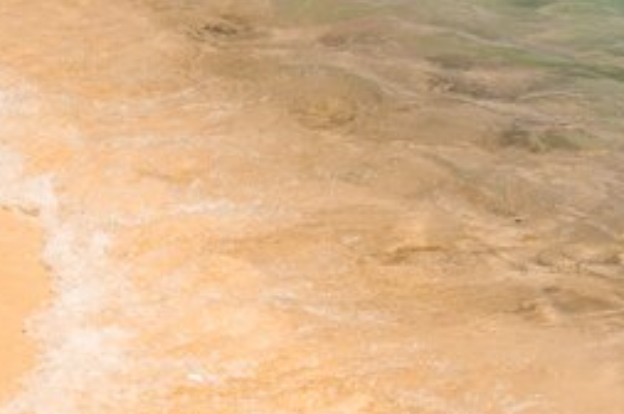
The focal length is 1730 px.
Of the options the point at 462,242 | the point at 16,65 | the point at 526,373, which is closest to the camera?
the point at 526,373

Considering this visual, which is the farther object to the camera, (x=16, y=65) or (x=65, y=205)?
(x=16, y=65)

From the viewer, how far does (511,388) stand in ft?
14.2

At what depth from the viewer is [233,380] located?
4.35 m

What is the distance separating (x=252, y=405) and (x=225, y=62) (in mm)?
2996

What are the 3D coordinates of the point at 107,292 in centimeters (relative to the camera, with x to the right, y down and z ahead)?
(-57, 24, 492)

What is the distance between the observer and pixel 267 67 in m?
6.96

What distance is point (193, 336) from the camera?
181 inches

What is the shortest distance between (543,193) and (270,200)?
92cm

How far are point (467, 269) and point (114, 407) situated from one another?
50.6 inches

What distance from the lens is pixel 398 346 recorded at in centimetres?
454

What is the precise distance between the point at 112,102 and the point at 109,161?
2.16ft

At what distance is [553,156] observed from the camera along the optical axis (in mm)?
6054

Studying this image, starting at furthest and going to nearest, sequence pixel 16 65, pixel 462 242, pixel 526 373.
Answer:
pixel 16 65 → pixel 462 242 → pixel 526 373

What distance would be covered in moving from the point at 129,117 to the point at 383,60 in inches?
50.4

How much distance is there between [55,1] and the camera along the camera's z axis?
7.72 meters

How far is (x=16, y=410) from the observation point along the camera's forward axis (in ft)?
13.8

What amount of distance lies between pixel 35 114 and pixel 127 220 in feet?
3.70

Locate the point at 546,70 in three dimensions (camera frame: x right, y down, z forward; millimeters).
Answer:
(958, -562, 7026)

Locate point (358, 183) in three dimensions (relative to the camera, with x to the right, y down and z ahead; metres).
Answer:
(0.16, -0.08, 5.76)

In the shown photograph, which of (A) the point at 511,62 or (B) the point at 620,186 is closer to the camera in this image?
(B) the point at 620,186

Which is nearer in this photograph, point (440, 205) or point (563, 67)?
point (440, 205)

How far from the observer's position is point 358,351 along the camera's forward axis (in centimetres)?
451
